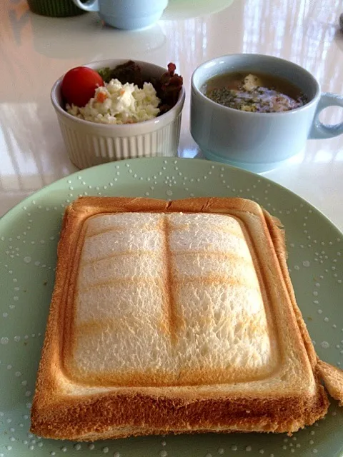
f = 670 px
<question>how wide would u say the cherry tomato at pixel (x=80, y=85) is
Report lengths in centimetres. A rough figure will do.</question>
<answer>My estimate is 3 centimetres.</answer>
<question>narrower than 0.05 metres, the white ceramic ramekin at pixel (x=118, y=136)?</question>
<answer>no</answer>
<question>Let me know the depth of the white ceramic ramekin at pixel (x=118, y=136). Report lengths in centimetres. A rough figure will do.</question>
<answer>About 44 centimetres.</answer>
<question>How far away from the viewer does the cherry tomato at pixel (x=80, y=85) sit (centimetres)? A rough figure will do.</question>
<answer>It's roughly 45 centimetres from the lens.</answer>
